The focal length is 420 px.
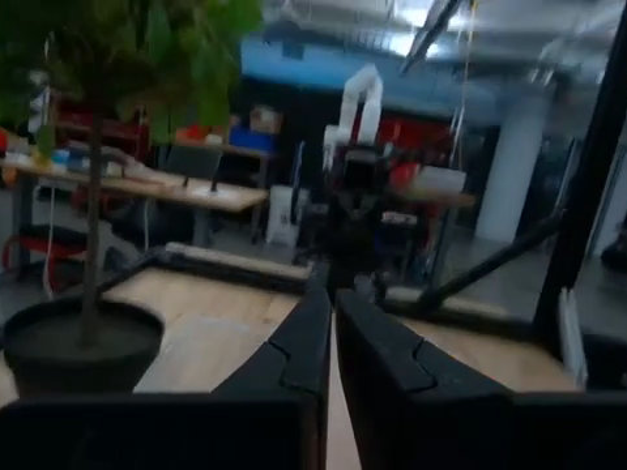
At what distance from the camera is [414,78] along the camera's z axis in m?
4.401

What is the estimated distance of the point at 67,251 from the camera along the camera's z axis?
8.535ft

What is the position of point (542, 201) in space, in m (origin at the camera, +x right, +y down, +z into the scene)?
(2.363, -0.344, 4.454)

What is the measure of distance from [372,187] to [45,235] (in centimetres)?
274.7

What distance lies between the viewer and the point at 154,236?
8.354 ft

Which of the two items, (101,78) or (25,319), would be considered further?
(25,319)

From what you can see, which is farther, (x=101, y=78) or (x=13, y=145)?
(x=13, y=145)

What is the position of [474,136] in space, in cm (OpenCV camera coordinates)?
(166.0, -101.8, 443.5)

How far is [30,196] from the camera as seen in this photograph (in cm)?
257.1

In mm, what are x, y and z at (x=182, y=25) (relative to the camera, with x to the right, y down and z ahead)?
(-87, -139, 275)

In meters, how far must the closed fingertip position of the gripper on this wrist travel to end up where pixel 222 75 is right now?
0.244

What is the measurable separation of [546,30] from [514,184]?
1.452m

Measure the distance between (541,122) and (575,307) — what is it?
14.041 ft

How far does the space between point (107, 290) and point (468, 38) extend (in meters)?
4.437

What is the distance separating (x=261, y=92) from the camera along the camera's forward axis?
3960 mm

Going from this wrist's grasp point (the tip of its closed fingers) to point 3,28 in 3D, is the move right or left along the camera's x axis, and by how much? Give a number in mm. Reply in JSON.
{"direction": "left", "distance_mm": 195}

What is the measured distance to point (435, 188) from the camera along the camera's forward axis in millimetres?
2673

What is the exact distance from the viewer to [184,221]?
100.11 inches

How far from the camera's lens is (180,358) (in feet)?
1.615

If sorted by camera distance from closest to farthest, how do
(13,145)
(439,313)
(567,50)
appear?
(439,313), (13,145), (567,50)

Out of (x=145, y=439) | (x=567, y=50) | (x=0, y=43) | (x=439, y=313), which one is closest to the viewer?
(x=145, y=439)

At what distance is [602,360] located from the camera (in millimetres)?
761

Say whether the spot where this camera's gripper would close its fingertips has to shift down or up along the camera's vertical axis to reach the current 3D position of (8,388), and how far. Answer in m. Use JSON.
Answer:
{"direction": "down", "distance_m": 0.125}

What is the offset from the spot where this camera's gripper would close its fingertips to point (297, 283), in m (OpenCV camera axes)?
(-0.037, 0.073, 0.692)

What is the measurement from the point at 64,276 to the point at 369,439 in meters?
2.973

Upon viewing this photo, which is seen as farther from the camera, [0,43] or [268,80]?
[268,80]

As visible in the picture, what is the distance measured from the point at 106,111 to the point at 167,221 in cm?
236.3
